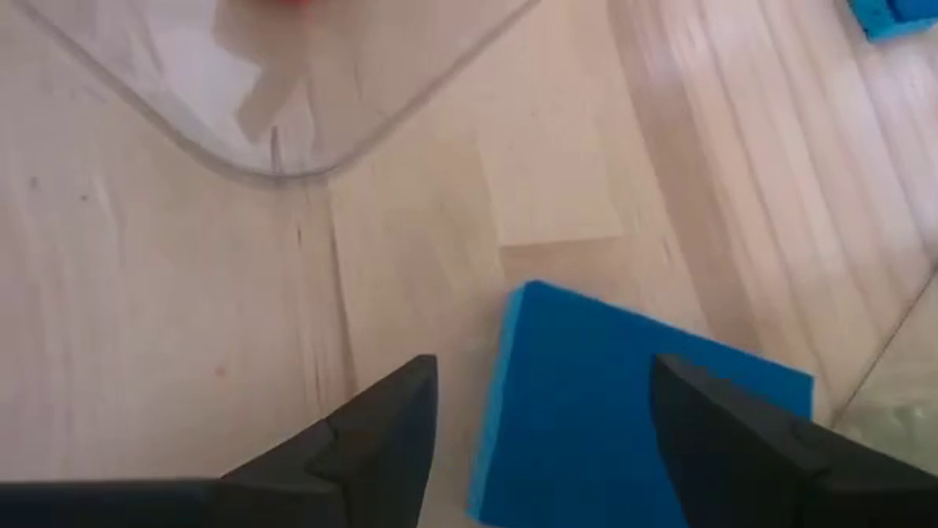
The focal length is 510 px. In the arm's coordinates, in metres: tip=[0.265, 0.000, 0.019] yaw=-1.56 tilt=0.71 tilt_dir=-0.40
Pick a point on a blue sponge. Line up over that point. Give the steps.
Blue sponge: pixel (573, 483)
Where the gripper would land: (508, 384)
Offset right in the image: about 0.017 m
Offset up in the image: about -0.024 m
Image right, in the arm's axes = (cos(yaw), sin(yaw)) = (cos(-1.56), sin(-1.56)) = (0.011, -1.000)
Image up, in the arm's axes = (-sin(yaw), cos(yaw)) = (1.000, 0.011)
Move = offset right * image right + offset up * image up = 0.017 * (0.011, -1.000) + (-0.024) * (1.000, 0.011) = (-0.024, -0.017) m
New position = tip + move = (0.265, 0.000) + (-0.024, -0.017) = (0.241, -0.017) m
Length of the move = sqrt((-0.024)^2 + (-0.017)^2) = 0.029 m
Lined up to begin with (within 0.02 m)? 0.029 >= 0.02, so no
